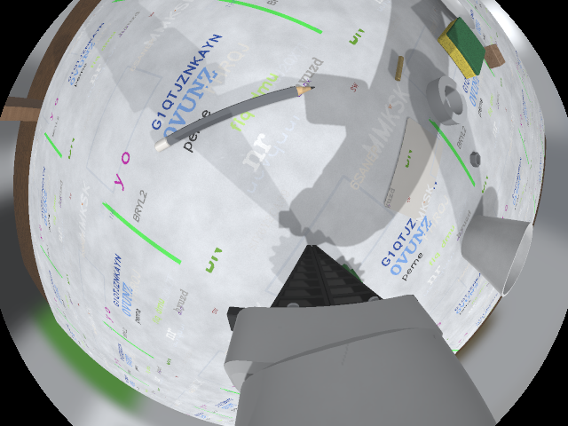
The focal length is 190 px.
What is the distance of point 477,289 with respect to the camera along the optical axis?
7.59 inches

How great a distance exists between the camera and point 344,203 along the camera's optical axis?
142mm

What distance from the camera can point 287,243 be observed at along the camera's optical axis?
14.8cm

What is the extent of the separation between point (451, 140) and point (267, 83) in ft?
0.63

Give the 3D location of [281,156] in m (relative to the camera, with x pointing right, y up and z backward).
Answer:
(-0.002, 0.041, -0.132)

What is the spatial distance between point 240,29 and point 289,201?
15.9cm

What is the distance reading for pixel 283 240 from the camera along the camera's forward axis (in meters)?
0.15

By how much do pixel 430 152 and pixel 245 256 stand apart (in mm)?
197

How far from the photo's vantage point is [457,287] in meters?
0.18

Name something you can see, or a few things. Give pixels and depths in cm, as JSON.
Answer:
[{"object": "card", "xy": [414, 172], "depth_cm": 13.7}, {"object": "cup", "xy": [484, 244], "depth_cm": 12.1}, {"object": "pencil", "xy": [230, 114], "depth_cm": 11.6}, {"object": "nut", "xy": [473, 159], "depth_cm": 13.0}]

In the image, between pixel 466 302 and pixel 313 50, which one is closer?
pixel 313 50

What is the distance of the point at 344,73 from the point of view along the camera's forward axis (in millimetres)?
116

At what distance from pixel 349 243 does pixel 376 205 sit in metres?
0.04

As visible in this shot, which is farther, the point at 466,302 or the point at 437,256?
the point at 466,302

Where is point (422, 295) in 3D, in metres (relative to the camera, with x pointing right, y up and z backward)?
(0.178, -0.106, -0.175)

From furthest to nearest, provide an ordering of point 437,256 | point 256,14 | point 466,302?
point 466,302, point 437,256, point 256,14

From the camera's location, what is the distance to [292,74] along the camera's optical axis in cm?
11.6

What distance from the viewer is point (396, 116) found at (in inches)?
4.95
